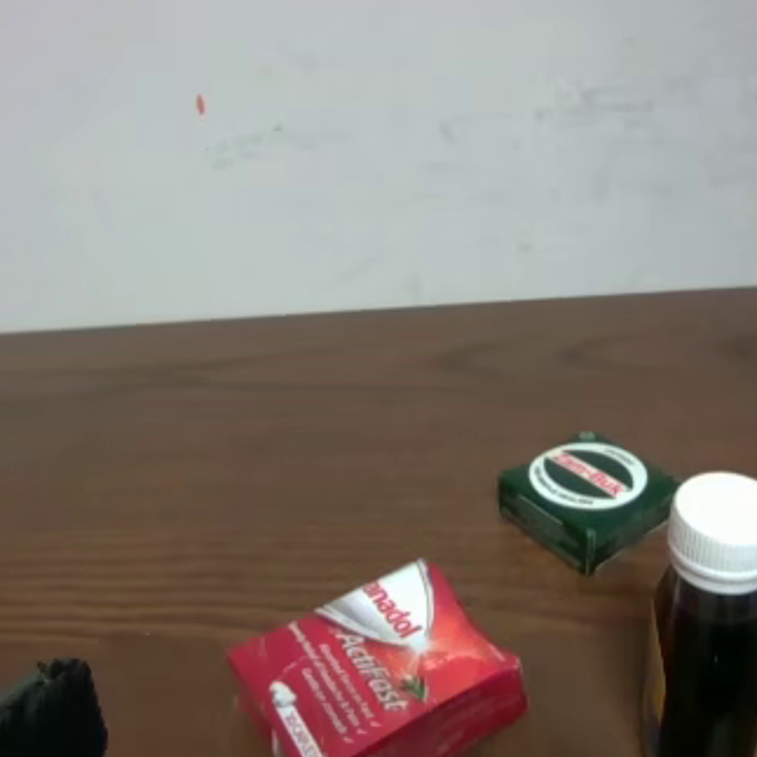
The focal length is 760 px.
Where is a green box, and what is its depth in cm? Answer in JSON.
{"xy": [584, 495], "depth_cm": 35.7}
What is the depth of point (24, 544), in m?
0.407
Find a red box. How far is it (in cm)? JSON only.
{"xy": [376, 680], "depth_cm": 26.3}
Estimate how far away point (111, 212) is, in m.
0.608
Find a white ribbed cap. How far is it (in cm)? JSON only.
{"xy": [730, 512], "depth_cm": 20.7}
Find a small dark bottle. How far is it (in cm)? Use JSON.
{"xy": [708, 659], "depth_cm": 21.7}
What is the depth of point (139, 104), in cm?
56.5
